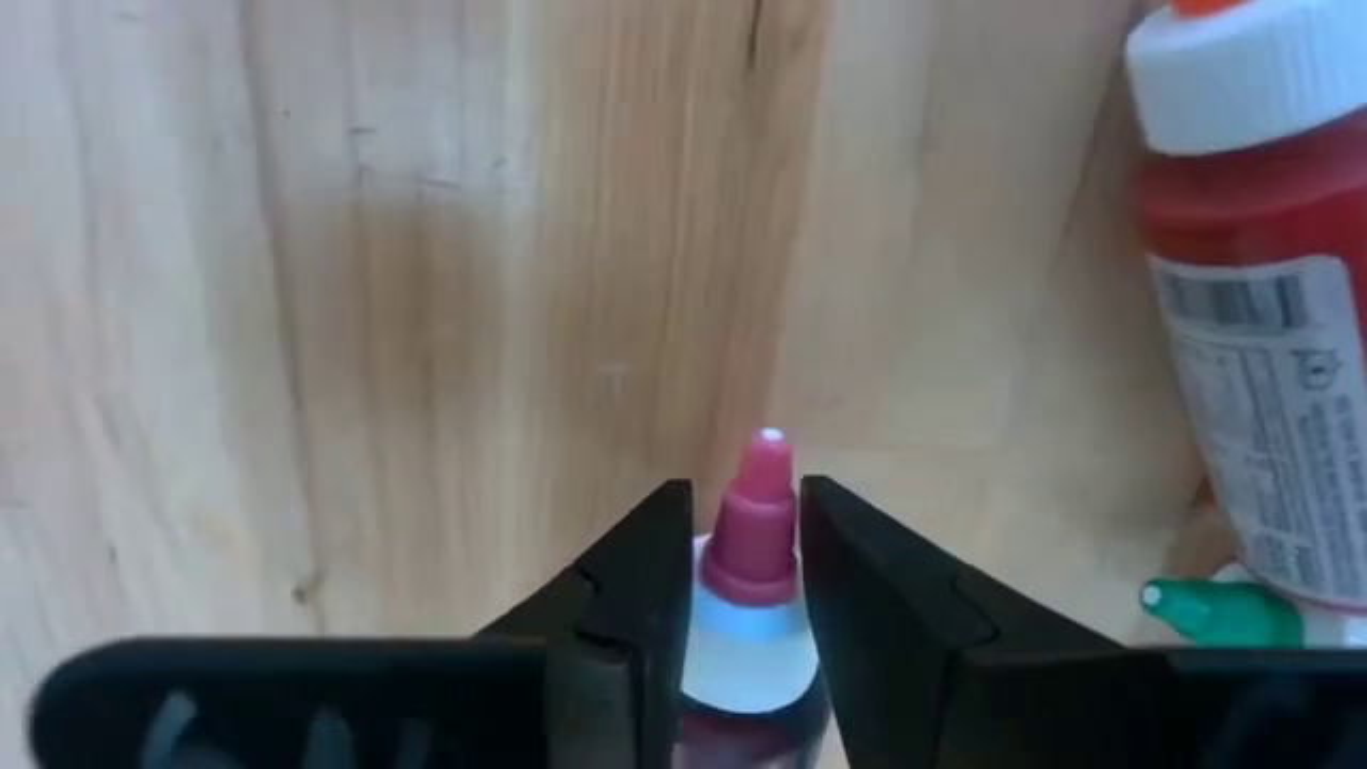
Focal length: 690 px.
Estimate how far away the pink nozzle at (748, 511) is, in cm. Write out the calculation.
Actual size ≈ 2.3 cm
Opposite edges: (748, 445), (748, 605)
Size in pixels = 605 − 445 = 160 px
Distance from the camera = focal length × actual size / size in pixels = 690 × 2.3 / 160 = 9.9 cm
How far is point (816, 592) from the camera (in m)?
0.093
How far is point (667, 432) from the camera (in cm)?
11.7
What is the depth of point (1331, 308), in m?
0.087
